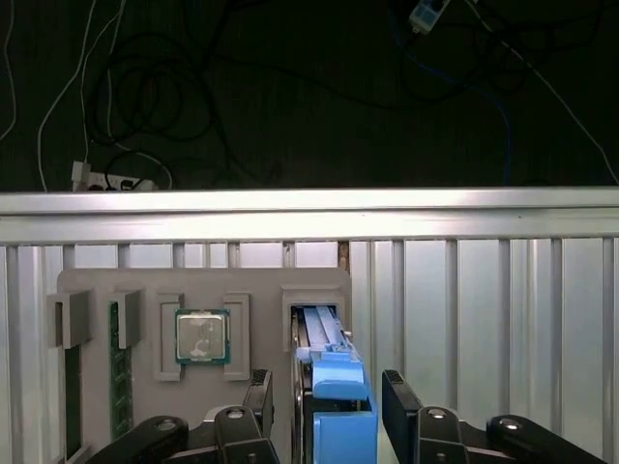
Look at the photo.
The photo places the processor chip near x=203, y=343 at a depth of 10.1 inches.
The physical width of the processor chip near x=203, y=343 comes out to 1.4 inches.
